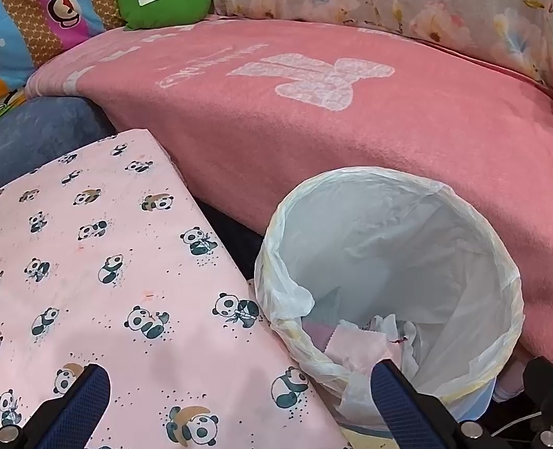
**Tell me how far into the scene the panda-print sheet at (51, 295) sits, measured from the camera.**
9 inches.

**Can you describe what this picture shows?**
A lined bin with some crumpled waste inside stands between a pale pink surface printed with cartoon animals and a larger piece of furniture draped in a darker pink cover.

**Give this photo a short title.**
Bin Beside Pink Fabrics

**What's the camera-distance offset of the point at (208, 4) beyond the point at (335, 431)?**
33 inches.

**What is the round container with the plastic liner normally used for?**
It is normally used for holding rubbish until it is thrown out.

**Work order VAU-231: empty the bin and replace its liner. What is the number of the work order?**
VAU-231

